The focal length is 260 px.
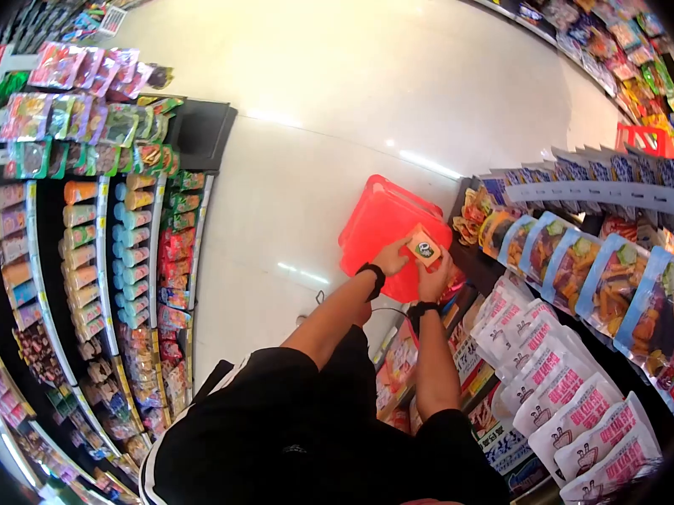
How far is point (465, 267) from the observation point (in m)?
0.832

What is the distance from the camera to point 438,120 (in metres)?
1.520

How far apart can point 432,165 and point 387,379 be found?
1338mm

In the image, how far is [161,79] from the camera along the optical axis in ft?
1.999

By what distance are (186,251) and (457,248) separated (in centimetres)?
136.3

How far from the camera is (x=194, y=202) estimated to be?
120.6 centimetres

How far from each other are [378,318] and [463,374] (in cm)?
78.0

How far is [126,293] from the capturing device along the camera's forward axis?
939 mm

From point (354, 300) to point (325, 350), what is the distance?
11.1 centimetres

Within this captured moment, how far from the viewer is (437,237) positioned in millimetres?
731

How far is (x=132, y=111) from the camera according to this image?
22.73 inches

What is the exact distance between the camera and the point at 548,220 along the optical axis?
0.349 meters

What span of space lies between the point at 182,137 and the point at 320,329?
4.482 ft

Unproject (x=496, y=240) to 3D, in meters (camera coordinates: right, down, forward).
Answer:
(0.381, -0.026, 0.533)

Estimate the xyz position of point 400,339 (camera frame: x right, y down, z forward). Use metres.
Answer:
(0.304, 0.420, 1.180)

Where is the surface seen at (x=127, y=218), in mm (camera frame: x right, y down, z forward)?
(-910, -137, 849)

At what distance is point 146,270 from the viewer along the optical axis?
1.019 meters
